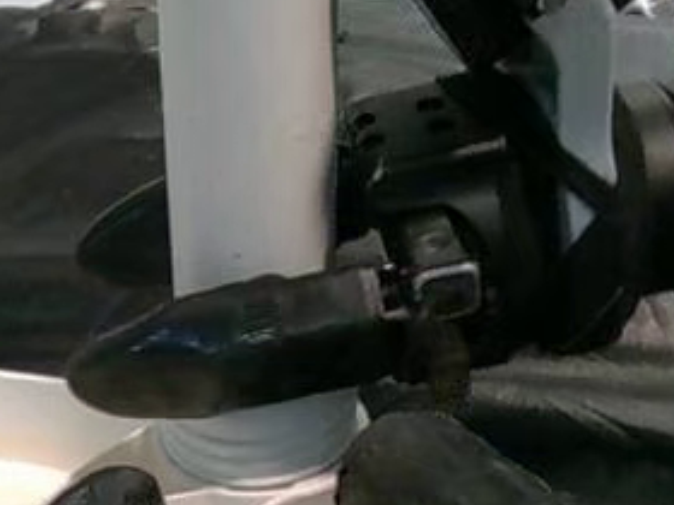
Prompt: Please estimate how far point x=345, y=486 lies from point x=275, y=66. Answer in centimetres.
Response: About 11 cm, straight-line.

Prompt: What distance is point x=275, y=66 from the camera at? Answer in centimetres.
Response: Somewhere near 20 cm.

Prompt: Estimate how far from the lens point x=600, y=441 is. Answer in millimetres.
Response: Roughly 287 mm from the viewpoint.

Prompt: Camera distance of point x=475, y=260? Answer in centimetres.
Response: I'd say 21 cm.

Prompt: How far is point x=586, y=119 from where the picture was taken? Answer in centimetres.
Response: Its depth is about 20 cm.

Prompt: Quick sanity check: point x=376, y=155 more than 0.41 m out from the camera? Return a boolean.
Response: false

